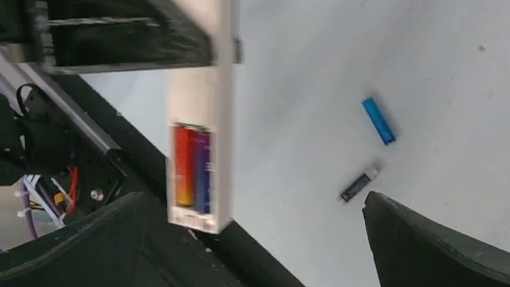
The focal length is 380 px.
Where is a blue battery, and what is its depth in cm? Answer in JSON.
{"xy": [372, 108], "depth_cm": 32.1}
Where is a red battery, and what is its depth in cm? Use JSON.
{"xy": [185, 134], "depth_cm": 19.3}
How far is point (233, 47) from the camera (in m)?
0.19
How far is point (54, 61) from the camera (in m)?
0.18
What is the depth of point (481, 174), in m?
0.29
